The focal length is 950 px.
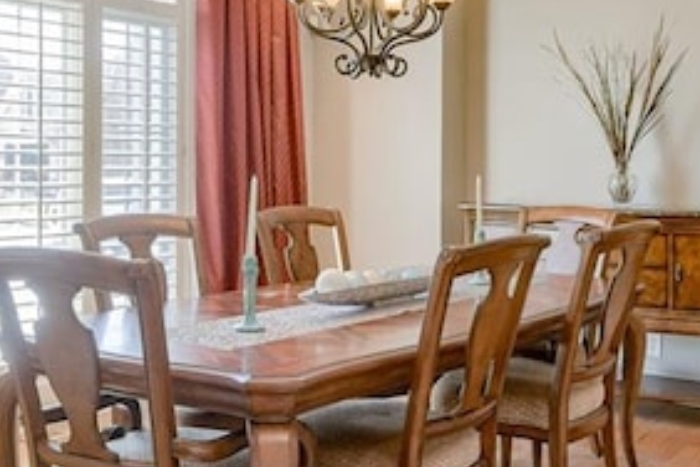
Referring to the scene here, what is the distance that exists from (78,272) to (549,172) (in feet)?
12.0

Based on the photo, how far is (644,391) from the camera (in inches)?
179

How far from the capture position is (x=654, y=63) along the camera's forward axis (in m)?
4.81

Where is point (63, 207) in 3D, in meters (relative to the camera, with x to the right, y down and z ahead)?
(-1.29, -0.12, 4.34)

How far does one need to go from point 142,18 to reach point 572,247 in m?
2.34

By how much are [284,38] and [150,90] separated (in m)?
0.92

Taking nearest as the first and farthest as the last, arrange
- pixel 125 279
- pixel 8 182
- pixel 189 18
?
pixel 125 279, pixel 8 182, pixel 189 18

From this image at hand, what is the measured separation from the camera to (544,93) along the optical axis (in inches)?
205

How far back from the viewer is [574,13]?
200 inches

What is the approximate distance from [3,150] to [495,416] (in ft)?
8.37

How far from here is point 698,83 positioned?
4701 millimetres

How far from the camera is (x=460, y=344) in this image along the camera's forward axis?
2.39 meters

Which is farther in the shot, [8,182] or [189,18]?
[189,18]

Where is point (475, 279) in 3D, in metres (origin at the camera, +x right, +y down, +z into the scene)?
(0.48, 0.17, 3.61)

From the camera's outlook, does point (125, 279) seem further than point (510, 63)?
No

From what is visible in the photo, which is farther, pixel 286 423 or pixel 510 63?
pixel 510 63

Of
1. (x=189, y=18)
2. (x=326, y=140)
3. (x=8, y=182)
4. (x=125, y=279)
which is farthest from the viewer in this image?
(x=326, y=140)

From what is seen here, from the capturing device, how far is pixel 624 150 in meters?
4.81

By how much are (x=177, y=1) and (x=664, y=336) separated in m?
3.03

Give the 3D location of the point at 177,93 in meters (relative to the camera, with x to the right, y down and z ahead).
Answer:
(-0.88, -0.72, 4.89)

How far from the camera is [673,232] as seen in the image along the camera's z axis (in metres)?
4.29

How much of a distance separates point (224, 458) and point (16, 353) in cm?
53

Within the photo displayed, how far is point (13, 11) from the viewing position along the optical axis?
412cm
